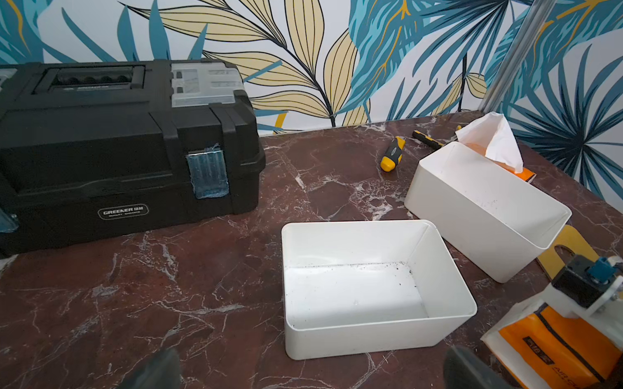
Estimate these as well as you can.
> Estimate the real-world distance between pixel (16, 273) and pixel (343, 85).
668 mm.
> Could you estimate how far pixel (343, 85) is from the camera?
682 mm.
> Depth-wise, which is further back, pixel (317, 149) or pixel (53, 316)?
Pixel (317, 149).
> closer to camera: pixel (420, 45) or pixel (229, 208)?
Pixel (229, 208).
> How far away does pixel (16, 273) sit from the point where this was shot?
369 mm.
